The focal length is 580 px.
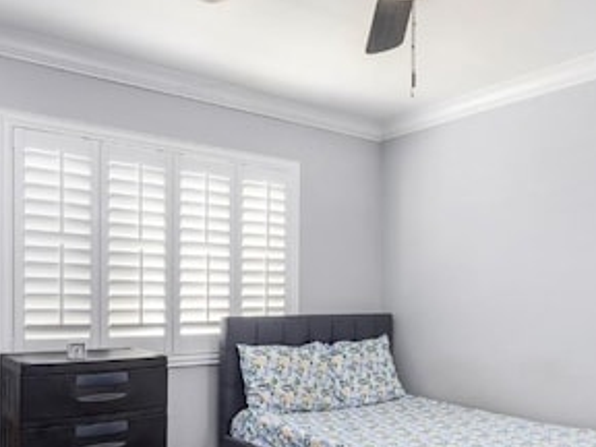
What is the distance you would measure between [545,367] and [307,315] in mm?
1435

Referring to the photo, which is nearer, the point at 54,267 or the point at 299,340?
the point at 54,267

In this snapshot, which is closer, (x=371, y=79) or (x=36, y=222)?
(x=36, y=222)

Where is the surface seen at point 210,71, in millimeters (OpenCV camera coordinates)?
(-517, -835, 3417)

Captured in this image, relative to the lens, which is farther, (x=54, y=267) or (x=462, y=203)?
(x=462, y=203)

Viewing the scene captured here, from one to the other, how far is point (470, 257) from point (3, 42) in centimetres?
297

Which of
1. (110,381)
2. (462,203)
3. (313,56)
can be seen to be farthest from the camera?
(462,203)

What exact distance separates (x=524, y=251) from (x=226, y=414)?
202 centimetres

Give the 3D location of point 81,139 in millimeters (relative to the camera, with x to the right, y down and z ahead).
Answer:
(-1142, -428, 3038)

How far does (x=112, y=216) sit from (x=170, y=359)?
87 centimetres

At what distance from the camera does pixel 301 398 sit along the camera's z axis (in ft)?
11.0

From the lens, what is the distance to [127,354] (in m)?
2.67

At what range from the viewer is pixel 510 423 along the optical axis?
3204mm

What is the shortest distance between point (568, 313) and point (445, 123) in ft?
4.88

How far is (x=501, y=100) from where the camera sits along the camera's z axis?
385cm

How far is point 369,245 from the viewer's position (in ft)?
14.5

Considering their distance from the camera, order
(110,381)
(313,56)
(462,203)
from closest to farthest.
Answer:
1. (110,381)
2. (313,56)
3. (462,203)

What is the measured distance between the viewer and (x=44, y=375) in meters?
2.31

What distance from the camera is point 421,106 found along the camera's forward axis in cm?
422

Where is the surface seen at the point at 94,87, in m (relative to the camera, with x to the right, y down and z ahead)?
(-1.10, -0.71, 3.14)

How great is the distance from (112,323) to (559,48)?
271 cm

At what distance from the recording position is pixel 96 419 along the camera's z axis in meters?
2.42

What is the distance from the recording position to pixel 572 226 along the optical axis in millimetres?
3467
